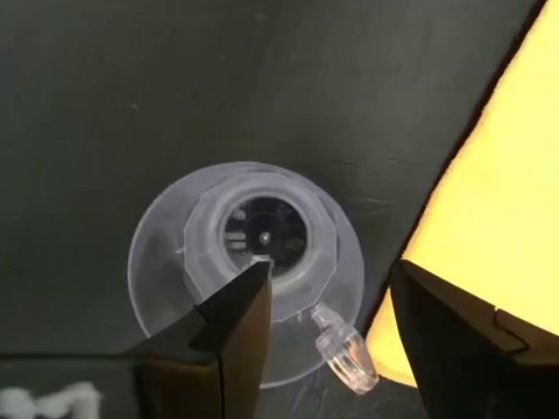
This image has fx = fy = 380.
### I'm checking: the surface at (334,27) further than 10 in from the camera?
No.

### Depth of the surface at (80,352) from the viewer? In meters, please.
Maybe 0.212 m.

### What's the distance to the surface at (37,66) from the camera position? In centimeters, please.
Estimated at 19.7 cm.

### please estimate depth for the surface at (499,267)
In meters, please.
It's roughly 0.189 m from the lens.

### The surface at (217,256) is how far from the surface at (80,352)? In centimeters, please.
It's about 9.5 cm.

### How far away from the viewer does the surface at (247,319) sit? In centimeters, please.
Its depth is about 7.5 cm.

